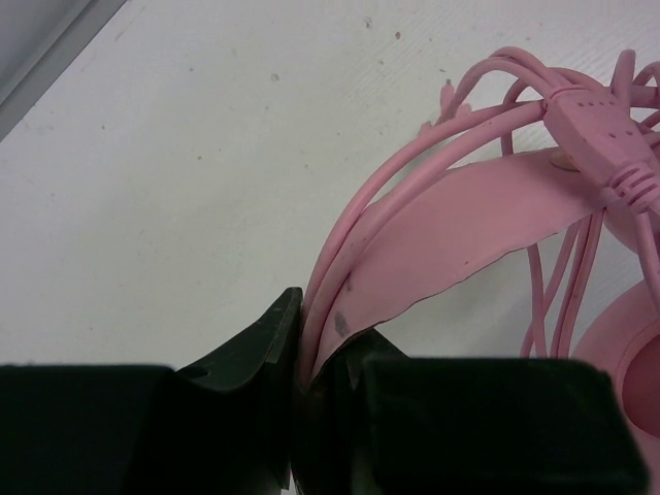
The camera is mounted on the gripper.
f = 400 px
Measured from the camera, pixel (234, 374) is 7.2 cm away.
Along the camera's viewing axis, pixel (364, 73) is 32.8 cm out.
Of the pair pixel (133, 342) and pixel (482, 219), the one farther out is pixel (133, 342).
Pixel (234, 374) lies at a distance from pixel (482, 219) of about 6.6 cm.
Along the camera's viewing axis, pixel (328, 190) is 33.6 cm out.
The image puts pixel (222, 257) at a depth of 35.8 cm.
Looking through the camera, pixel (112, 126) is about 37.9 cm away.
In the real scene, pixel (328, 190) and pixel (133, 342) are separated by 23.6 cm, point to point.
